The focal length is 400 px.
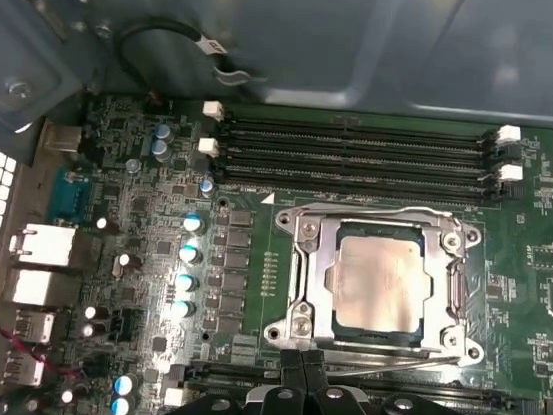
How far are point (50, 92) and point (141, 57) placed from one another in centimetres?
4.6

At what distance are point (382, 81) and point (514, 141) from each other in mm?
72

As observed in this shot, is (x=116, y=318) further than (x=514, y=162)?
No

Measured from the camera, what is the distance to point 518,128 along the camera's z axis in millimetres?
192

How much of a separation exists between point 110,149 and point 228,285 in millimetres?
97

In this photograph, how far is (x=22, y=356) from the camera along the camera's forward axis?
6.73 inches

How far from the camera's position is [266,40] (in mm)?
174

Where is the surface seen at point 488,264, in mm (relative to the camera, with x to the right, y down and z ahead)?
(105, 28, 194)

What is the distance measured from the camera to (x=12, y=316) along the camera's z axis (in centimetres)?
17.0

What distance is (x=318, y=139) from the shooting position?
0.21m

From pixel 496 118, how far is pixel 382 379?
0.14 metres

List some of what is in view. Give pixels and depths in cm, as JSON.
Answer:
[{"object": "cpu cover", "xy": [317, 270], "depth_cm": 18.9}, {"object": "thin metal locking lever", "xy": [399, 364], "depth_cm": 18.1}]

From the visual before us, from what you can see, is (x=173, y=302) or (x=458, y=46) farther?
(x=173, y=302)

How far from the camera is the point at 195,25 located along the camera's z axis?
0.548 ft

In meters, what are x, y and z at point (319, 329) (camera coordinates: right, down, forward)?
(0.020, 0.056, 0.181)

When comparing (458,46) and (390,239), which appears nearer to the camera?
(458,46)

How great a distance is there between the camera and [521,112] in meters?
0.20

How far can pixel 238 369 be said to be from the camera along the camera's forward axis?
18.2 cm
